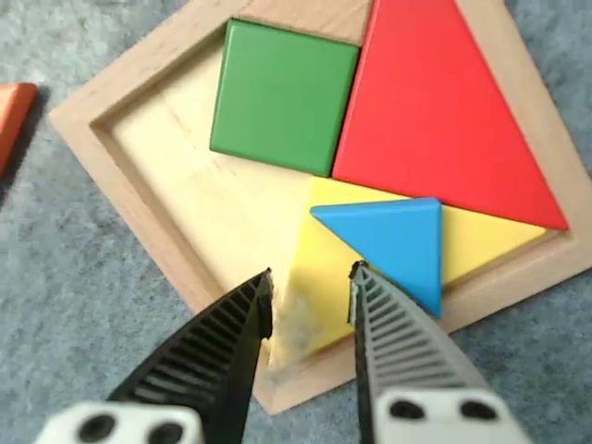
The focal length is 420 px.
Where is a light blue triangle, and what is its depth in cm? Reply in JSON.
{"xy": [394, 240], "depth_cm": 11.5}
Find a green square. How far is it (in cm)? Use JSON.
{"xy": [282, 97], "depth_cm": 11.2}
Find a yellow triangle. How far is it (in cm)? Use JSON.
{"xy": [481, 244], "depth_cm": 11.9}
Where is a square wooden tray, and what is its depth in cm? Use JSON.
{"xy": [103, 97], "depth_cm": 11.9}
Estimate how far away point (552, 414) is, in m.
0.142
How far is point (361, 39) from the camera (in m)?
0.107
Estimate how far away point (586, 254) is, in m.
0.118
